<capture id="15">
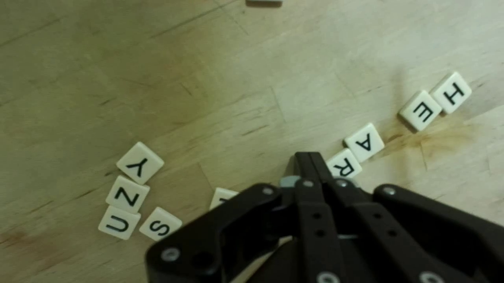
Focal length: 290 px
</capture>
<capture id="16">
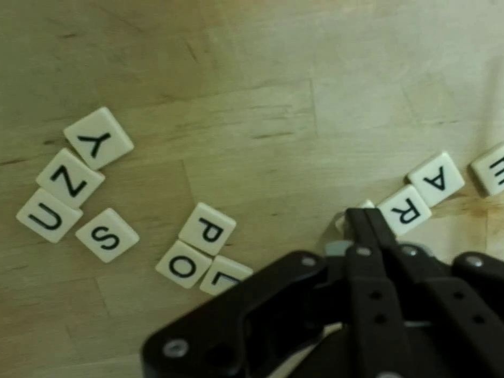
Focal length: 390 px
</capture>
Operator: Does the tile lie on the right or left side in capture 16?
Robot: Left
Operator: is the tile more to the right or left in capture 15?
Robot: Left
